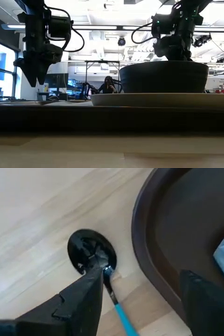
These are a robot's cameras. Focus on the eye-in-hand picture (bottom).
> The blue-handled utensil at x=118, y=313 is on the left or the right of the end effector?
Left.
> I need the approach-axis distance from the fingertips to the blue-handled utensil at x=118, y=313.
~59 millimeters.
